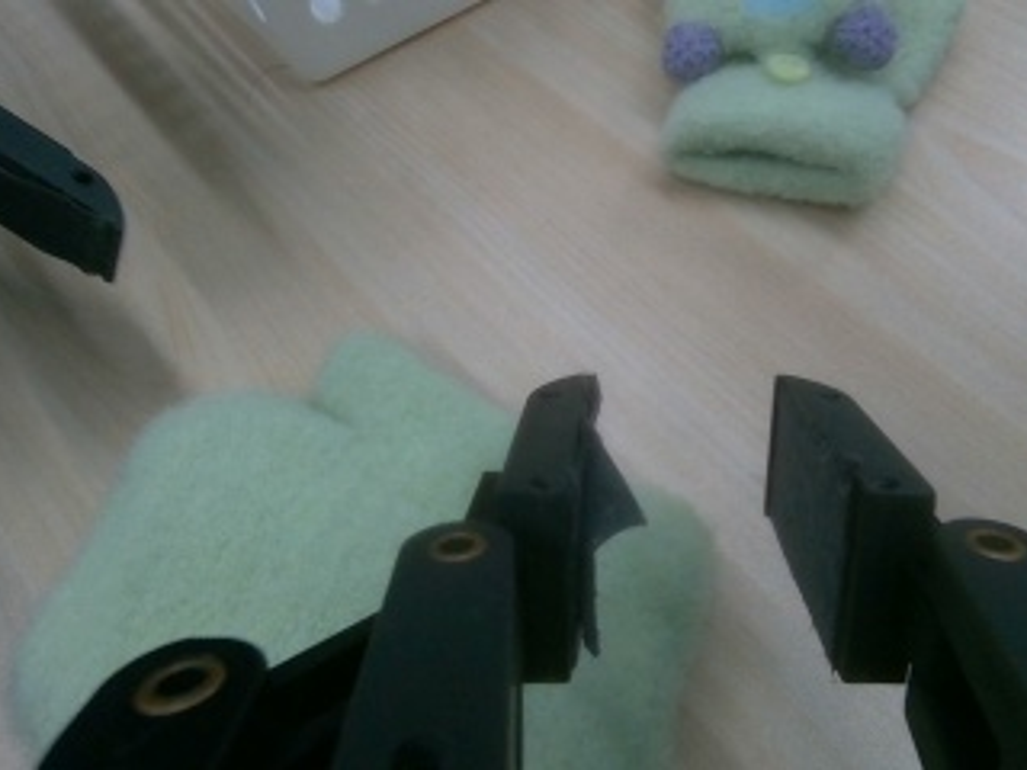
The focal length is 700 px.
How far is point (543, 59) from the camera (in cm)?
21.0
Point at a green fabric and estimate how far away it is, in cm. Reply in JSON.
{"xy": [277, 489], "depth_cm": 12.1}
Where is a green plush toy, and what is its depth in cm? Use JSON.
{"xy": [800, 72], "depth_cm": 17.6}
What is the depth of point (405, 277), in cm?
17.2
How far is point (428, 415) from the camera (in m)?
0.134
